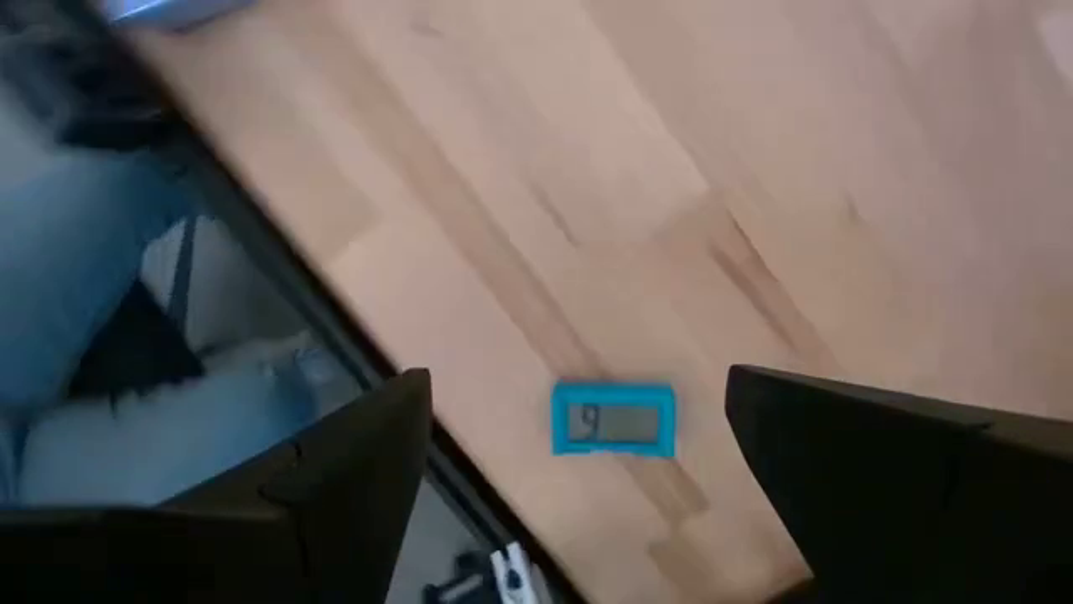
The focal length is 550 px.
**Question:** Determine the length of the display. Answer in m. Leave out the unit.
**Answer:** 0.063

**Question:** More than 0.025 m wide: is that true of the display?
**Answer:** yes

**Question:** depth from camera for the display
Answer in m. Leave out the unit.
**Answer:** 0.279

